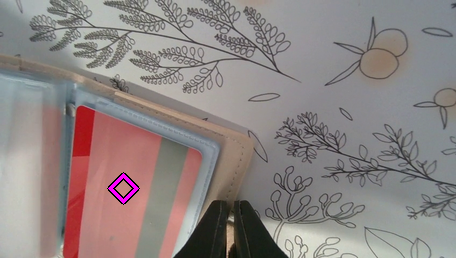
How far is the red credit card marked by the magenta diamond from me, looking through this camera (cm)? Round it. In camera coordinates, the red credit card marked by the magenta diamond has a depth of 10 cm.
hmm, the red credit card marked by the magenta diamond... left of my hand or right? From the hand's current position, the red credit card marked by the magenta diamond is to the left.
